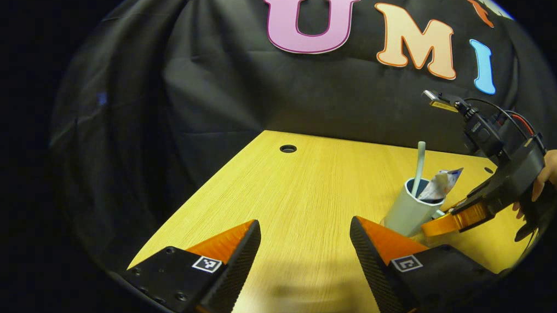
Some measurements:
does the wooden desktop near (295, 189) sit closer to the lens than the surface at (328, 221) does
Nope
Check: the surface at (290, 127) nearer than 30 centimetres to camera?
Nope
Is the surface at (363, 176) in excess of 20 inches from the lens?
Nope
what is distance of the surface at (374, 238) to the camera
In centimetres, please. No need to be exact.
10 centimetres
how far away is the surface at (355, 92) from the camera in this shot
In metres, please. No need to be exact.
0.50 metres
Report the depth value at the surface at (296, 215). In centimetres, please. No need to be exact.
31 centimetres
